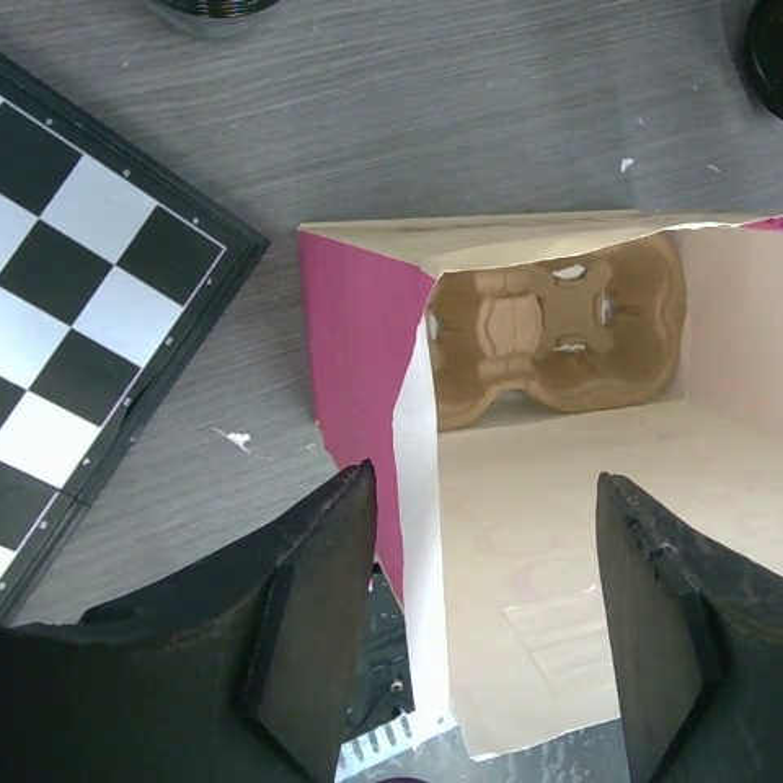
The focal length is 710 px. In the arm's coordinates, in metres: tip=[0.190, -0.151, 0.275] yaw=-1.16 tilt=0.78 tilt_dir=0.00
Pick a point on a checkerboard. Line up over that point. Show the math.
Checkerboard: pixel (26, 269)
Spot straight below the gripper: (324, 360)
Offset right in the picture ~ -0.130 m
Offset up in the picture ~ 0.046 m
Picture right, in the arm's axes = (cos(yaw), sin(yaw)) = (cos(-1.16), sin(-1.16)) = (0.399, -0.917)
Picture up, in the arm's axes = (-sin(yaw), cos(yaw)) = (0.917, 0.399)
Move = offset right * picture right + offset up * picture up = -0.130 * (0.399, -0.917) + 0.046 * (0.917, 0.399) = (-0.010, 0.138) m
Target = tip + move = (0.190, -0.151) + (-0.010, 0.138) = (0.180, -0.013) m
Distance to move = sqrt((-0.010)**2 + 0.138**2) = 0.138 m
Already lined up (within 0.02 m)? 0.138 >= 0.02, so no
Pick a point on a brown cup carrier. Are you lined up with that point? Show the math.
Brown cup carrier: pixel (560, 330)
Spot straight below the gripper: (324, 360)
Offset right in the picture ~ 0.140 m
Offset up in the picture ~ 0.010 m
Picture right, in the arm's axes = (cos(yaw), sin(yaw)) = (cos(-1.16), sin(-1.16)) = (0.399, -0.917)
Picture up, in the arm's axes = (-sin(yaw), cos(yaw)) = (0.917, 0.399)
Move = offset right * picture right + offset up * picture up = 0.140 * (0.399, -0.917) + 0.010 * (0.917, 0.399) = (0.065, -0.124) m
Target = tip + move = (0.190, -0.151) + (0.065, -0.124) = (0.255, -0.275) m
Distance to move = sqrt(0.065**2 + (-0.124)**2) = 0.140 m
Lined up (within 0.02 m)? 0.140 >= 0.02, so no
